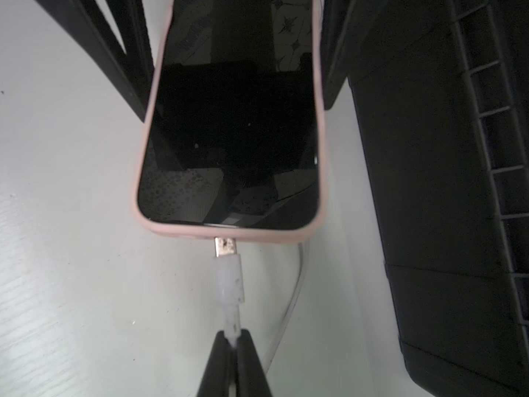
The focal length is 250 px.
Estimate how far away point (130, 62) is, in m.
0.10
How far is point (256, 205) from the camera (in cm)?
8.6
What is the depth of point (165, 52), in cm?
10.3
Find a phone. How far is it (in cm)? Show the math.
Location: (232, 140)
Endpoints: (146, 115), (323, 115)
Size in the image = 323 − 146 = 177 px
Real size ≈ 6.8 cm
Distance = focal length × real size ÷ size in the image = 250 × 6.8 ÷ 177 = 9.6 cm
